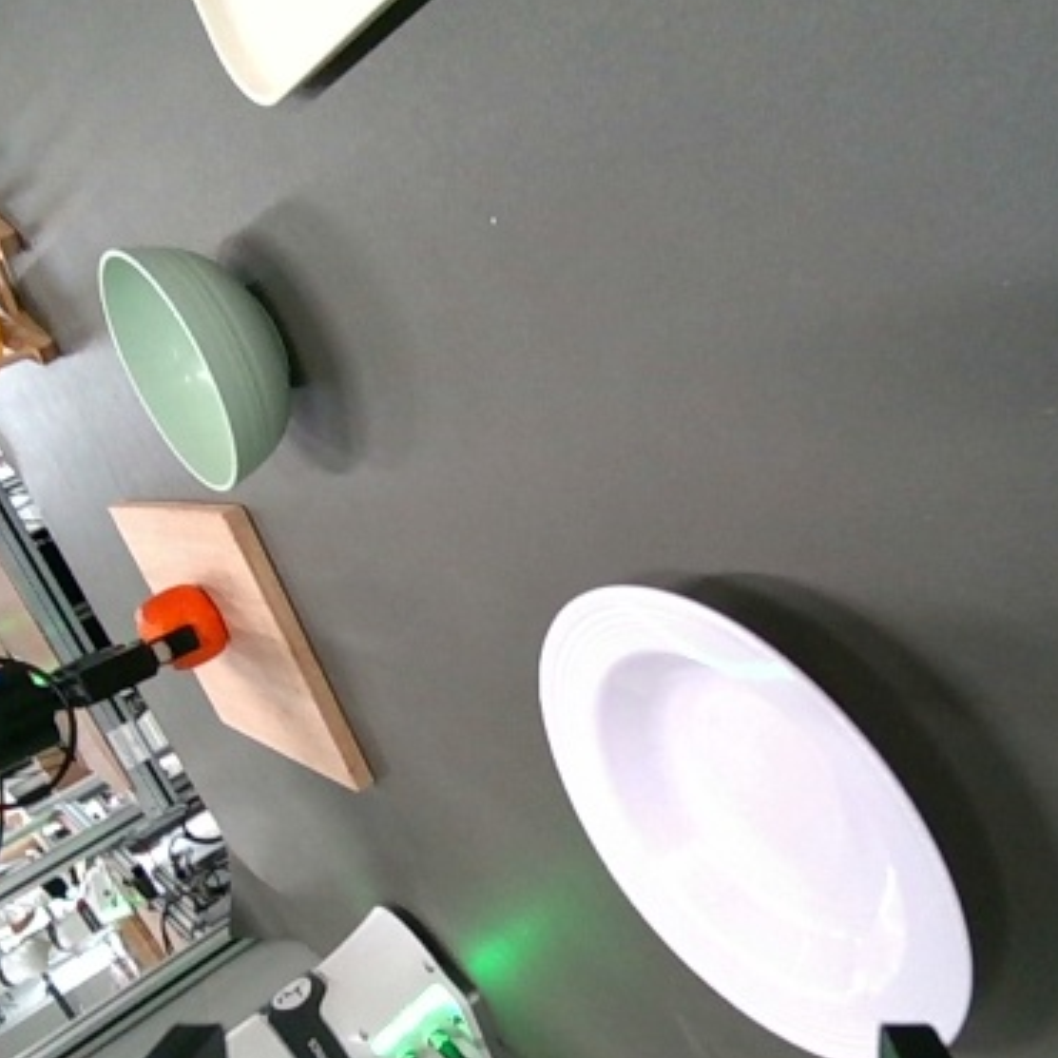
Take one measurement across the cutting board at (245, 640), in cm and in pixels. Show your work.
Physical span ≈ 24.3 cm
Edges: (173, 504), (314, 768)
Span in pixels = √((314 - 173)² + (768 - 504)²) = 299 px
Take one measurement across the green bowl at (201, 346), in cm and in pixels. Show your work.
Physical span ≈ 11.7 cm
Edges: (151, 249), (259, 466)
Span in pixels = √((259 - 151)² + (466 - 249)²) = 242 px
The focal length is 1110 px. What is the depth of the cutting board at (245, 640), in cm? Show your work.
Distance = focal length · physical span / span in pixels = 1110 · 24.3 / 299 = 90.2 cm
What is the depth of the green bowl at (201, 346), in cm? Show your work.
Distance = focal length · physical span / span in pixels = 1110 · 11.7 / 242 = 53.7 cm
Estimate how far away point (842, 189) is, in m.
0.288
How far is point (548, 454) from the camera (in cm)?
45.4
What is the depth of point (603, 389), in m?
0.406
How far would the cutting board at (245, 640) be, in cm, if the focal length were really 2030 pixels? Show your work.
Distance = focal length · physical span / span in pixels = 2030 · 24.3 / 299 = 165.0 cm
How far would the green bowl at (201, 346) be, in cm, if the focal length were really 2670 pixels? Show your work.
Distance = focal length · physical span / span in pixels = 2670 · 11.7 / 242 = 129.1 cm
